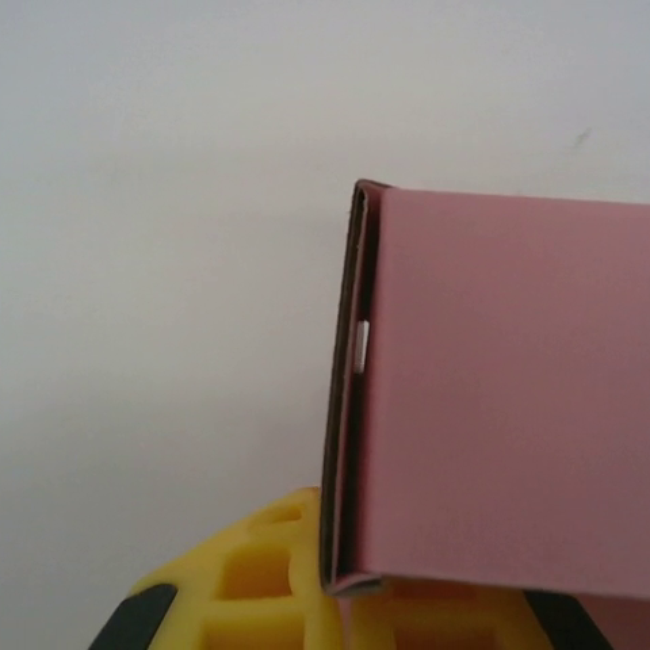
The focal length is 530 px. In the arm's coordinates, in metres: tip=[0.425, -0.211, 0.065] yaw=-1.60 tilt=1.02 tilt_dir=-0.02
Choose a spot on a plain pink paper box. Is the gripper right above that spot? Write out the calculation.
Plain pink paper box: at (566, 408)
Spot straight below the gripper: (354, 521)
Offset right in the picture ≈ 0.025 m
Offset up in the picture ≈ 0.005 m
Picture right, in the arm's axes = (cos(yaw), sin(yaw)) = (cos(-1.60), sin(-1.60)) = (-0.029, -1.000)
Picture up, in the arm's axes = (-sin(yaw), cos(yaw)) = (1.000, -0.029)
Move = offset right × picture right + offset up × picture up = 0.025 × (-0.029, -1.000) + 0.005 × (1.000, -0.029) = (0.004, -0.025) m
New position = tip + move = (0.425, -0.211) + (0.004, -0.025) = (0.429, -0.236) m
Length of the move = √(0.004² + (-0.025)²) = 0.025 m
Lined up (within 0.02 m)? 0.025 ≥ 0.02, so no
